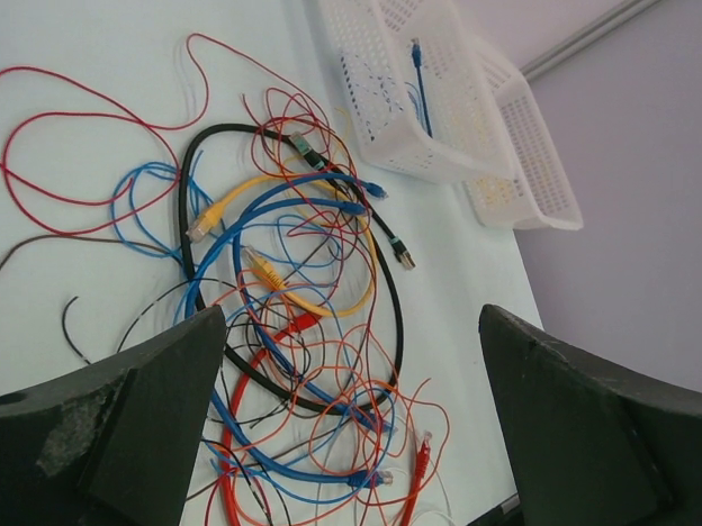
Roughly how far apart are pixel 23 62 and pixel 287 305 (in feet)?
0.823

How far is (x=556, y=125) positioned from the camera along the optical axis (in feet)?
2.887

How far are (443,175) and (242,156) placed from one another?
1.003 feet

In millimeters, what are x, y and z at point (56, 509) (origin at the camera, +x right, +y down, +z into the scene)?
(-47, 39, 69)

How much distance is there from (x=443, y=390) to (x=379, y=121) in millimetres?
316

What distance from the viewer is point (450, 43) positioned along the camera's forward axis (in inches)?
27.39

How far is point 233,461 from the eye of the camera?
301 millimetres

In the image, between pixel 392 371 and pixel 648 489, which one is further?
pixel 392 371

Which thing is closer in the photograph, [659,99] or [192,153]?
[192,153]

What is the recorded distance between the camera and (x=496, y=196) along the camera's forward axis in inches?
27.29

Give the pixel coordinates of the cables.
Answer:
(296, 306)

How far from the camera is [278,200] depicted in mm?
416

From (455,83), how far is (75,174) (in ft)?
1.871

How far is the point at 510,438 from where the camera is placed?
0.120 m

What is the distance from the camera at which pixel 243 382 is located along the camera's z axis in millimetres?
326

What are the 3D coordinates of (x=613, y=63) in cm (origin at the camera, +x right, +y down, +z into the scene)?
(49.4, -37.6, 81.4)

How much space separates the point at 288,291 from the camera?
37.3 cm

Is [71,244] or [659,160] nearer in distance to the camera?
[71,244]
